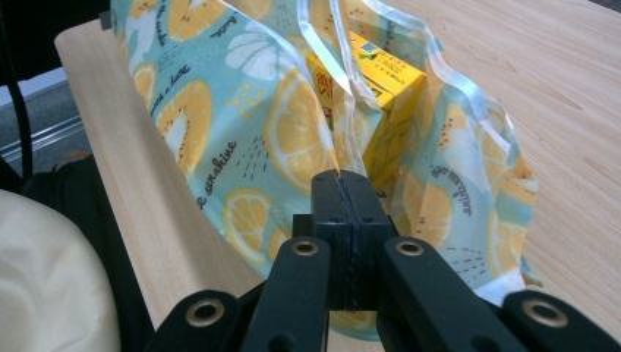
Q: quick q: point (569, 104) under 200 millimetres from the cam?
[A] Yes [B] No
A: [B]
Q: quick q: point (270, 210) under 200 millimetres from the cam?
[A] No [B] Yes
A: [B]
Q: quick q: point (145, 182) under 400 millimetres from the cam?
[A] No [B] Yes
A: [B]
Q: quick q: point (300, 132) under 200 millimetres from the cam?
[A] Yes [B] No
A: [A]
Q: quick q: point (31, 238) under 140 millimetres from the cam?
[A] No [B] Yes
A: [A]
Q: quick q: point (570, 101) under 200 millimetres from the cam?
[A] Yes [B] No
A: [B]
